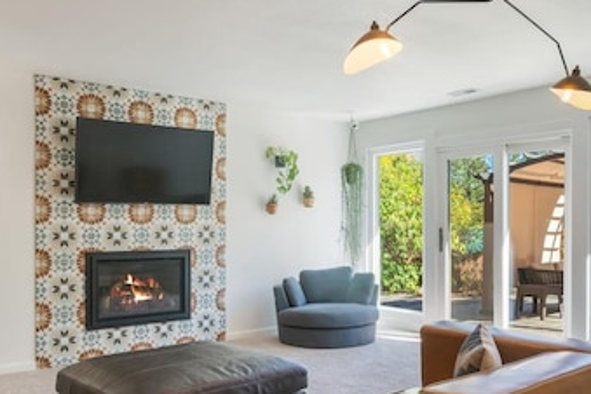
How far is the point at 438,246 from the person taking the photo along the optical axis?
20.1 feet

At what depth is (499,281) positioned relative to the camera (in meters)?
5.50

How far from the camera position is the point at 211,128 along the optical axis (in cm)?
595

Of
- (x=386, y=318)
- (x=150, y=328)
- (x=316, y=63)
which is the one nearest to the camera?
(x=316, y=63)

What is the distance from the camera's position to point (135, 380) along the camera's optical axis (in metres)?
2.79

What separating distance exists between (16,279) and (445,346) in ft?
11.8

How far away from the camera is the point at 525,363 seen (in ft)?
6.22

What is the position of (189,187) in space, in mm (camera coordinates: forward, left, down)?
(5646, 1030, -84)

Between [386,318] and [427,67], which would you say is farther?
[386,318]

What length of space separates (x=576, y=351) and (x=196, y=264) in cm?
414

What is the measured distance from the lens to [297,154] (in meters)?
6.63

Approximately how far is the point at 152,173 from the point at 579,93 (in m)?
3.86

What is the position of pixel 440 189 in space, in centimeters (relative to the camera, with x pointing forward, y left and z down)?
(611, -159, -8)

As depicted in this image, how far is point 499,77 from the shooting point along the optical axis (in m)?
4.87

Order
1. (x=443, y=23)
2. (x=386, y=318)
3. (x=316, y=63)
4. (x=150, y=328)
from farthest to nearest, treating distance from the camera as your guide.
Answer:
(x=386, y=318) > (x=150, y=328) > (x=316, y=63) > (x=443, y=23)

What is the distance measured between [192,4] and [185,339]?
3.45 metres

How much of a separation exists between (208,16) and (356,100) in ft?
8.55

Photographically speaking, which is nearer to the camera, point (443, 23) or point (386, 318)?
point (443, 23)

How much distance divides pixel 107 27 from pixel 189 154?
202cm

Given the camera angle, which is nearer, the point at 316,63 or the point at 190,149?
the point at 316,63

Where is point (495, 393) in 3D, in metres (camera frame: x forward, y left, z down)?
(1.55, -0.57, 0.56)

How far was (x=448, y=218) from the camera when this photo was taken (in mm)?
6098

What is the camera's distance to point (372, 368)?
4597 millimetres
